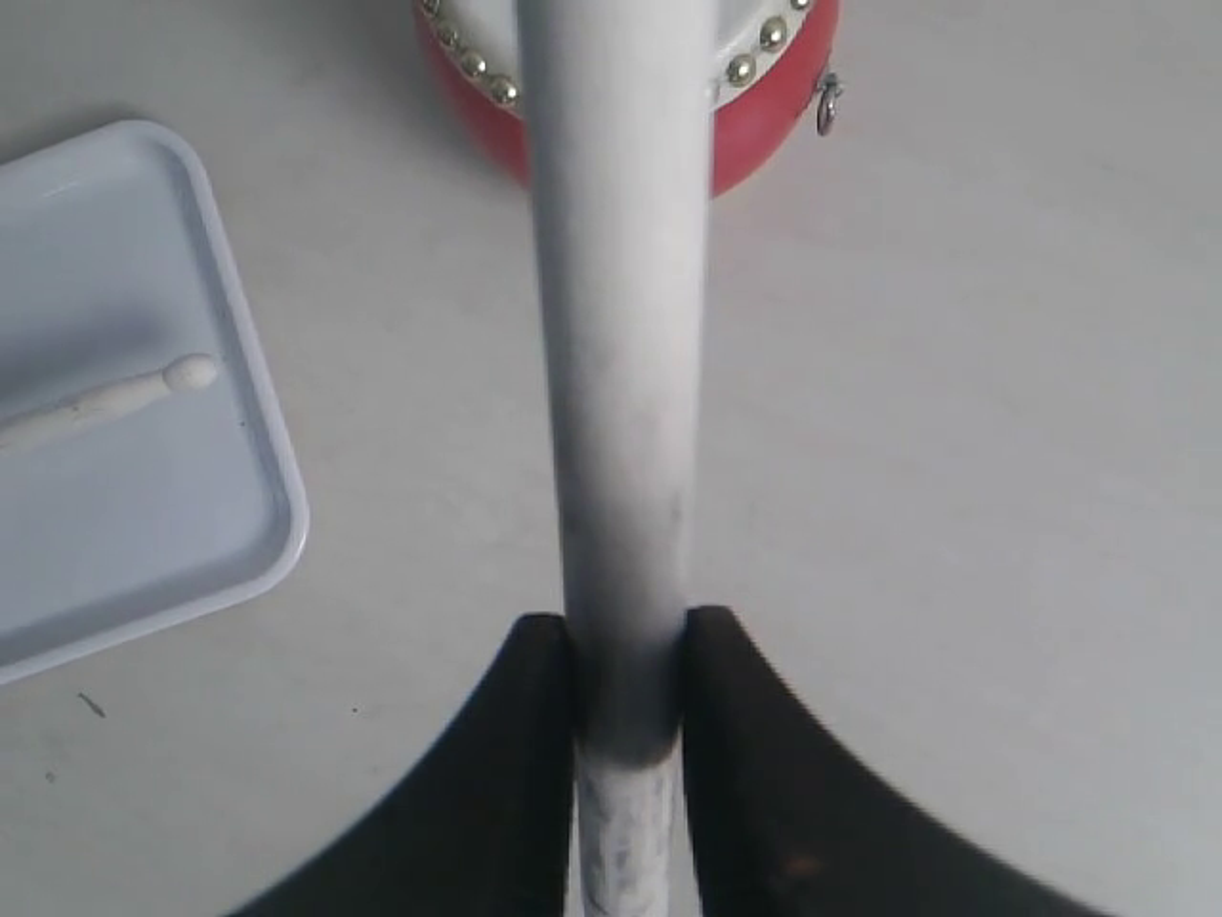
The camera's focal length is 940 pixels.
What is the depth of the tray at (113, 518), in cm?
37.0
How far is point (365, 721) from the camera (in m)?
0.364
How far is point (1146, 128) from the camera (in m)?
0.352
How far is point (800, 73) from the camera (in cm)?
28.8
